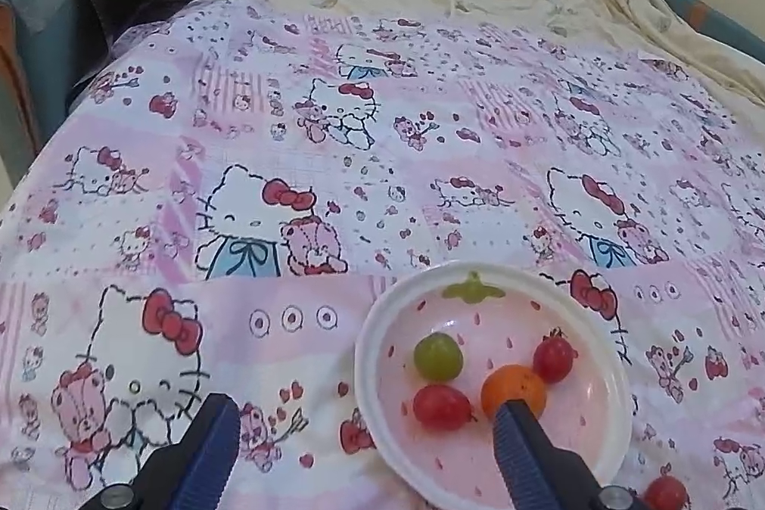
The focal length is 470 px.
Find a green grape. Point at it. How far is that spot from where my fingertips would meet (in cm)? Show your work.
Where the fingertips would meet: at (363, 406), depth ≈ 13.1 cm
Green grape: at (435, 358), depth ≈ 29.3 cm
Forward = object depth - fingertip depth = 29.3 - 13.1 = 16.2 cm
Right of the fingertips ≈ 4.5 cm
Down from the fingertips ≈ 1.2 cm
Straight-line distance = √(forward² + right² + down²) = √(16.2² + 4.5² + 1.2²) = 16.9 cm
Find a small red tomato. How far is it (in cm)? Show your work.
Location: (439, 405)
Edges: (412, 407), (471, 407)
Apparent size = 471 - 412 = 59 px
Real size ≈ 3.6 cm
Depth = focal length × real size / apparent size = 470 × 3.6 / 59 = 28.7 cm
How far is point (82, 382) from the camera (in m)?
0.240
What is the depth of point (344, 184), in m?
0.405
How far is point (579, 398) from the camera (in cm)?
30.6
